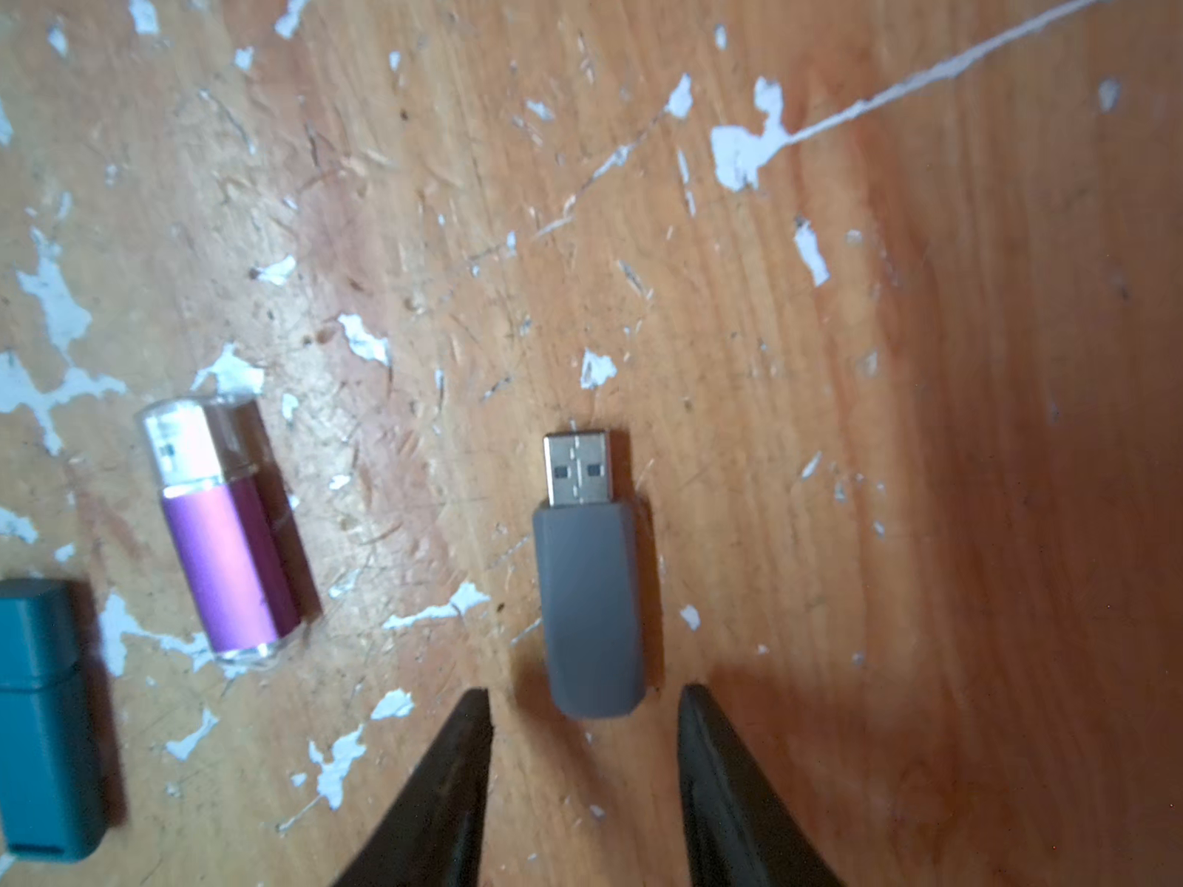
Would you mind estimating how wide the grey usb drive located at (583, 525) is? Report lengths in centimeters. Tell me briefly. -> 1.9 cm, roughly.
Need the grey usb drive located at (583, 525)'s length. Report lengths in centimeters. Tell me briefly. -> Probably 5.4 cm.
Work out how far the purple usb drive located at (214, 509) is from the camera's viewpoint. Report lengths in centimeters. Tell me briefly. -> The depth is 9.8 cm.
